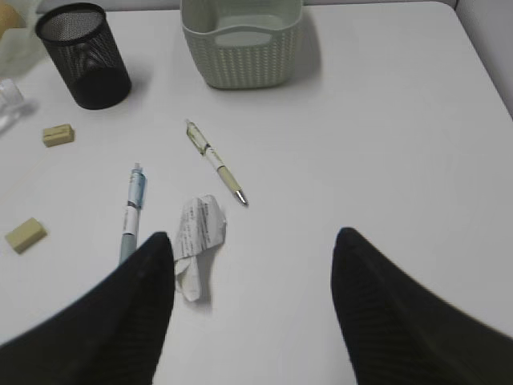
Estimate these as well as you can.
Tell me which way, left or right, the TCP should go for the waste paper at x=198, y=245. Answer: left
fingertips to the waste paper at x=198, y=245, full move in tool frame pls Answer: left by 47 mm, down by 127 mm, forward by 197 mm
